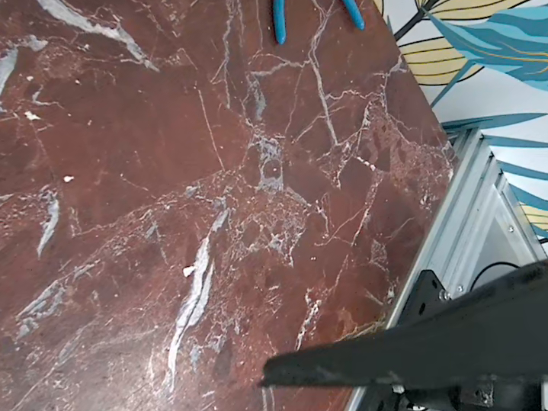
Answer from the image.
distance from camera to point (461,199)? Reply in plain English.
The camera is 621 mm from point (461,199).

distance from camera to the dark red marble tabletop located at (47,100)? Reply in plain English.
The camera is 326 mm from the dark red marble tabletop located at (47,100).

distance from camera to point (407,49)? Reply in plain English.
The camera is 647 mm from point (407,49).

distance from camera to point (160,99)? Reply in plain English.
The camera is 376 mm from point (160,99).

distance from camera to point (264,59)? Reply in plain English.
The camera is 444 mm from point (264,59).

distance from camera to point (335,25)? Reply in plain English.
The camera is 508 mm from point (335,25).

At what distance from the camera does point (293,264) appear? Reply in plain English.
439 mm or so.

